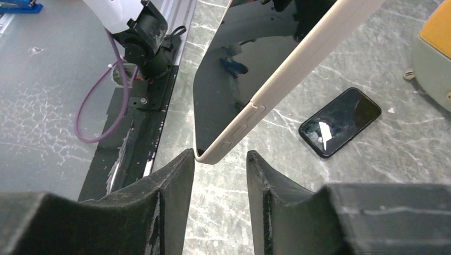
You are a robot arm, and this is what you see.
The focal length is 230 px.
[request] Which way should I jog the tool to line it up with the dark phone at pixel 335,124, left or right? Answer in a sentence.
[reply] With respect to the fingers, the dark phone at pixel 335,124 is located on the right.
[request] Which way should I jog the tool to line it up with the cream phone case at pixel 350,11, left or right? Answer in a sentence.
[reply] With respect to the fingers, the cream phone case is located on the right.
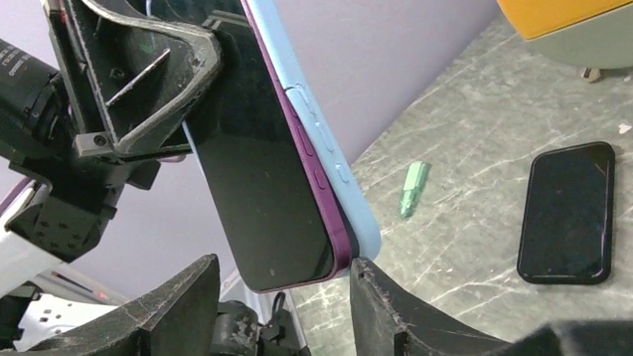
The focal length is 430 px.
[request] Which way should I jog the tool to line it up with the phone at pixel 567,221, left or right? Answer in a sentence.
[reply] With respect to the fingers, the phone at pixel 567,221 is located on the right.
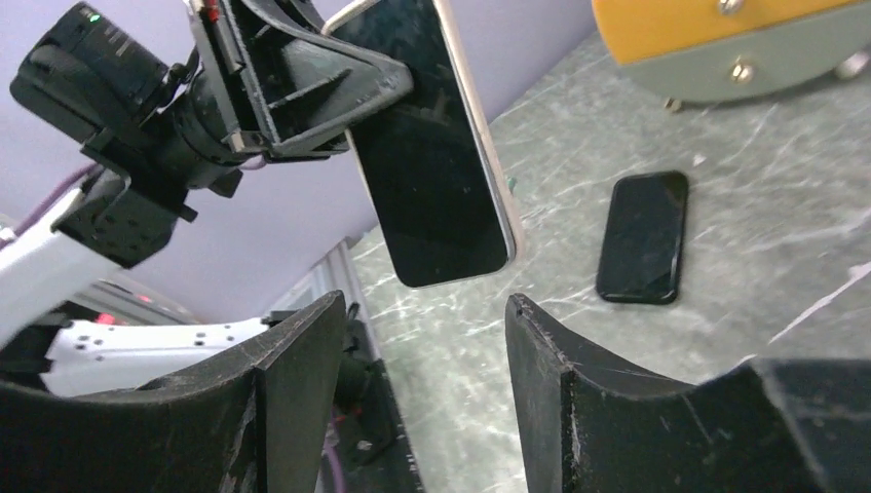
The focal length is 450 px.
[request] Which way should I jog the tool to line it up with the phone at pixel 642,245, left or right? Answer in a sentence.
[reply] With respect to the fingers, the phone at pixel 642,245 is located on the right.
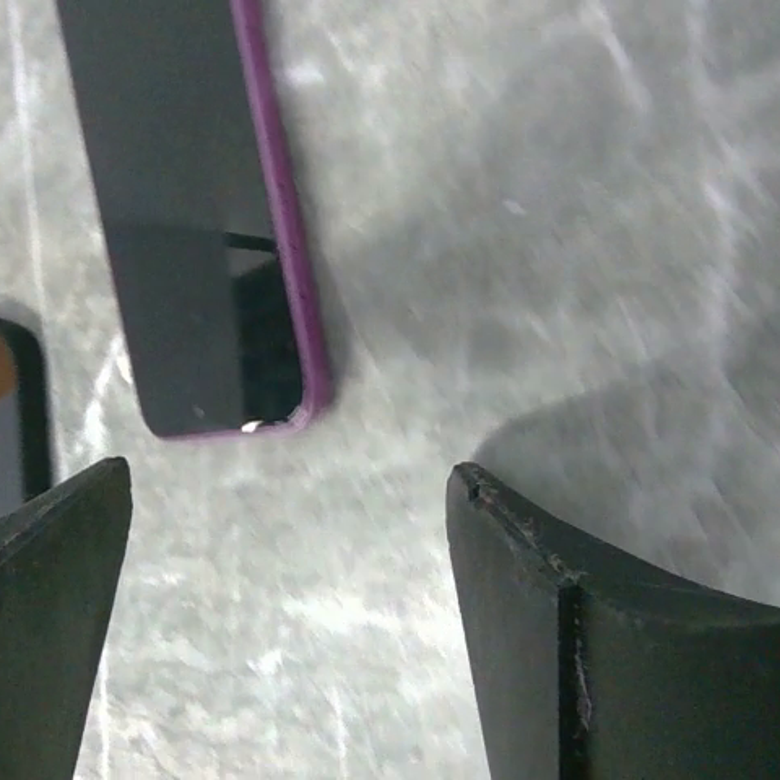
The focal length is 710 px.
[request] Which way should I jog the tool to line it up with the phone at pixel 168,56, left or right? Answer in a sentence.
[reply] With respect to the fingers, the phone at pixel 168,56 is located on the left.
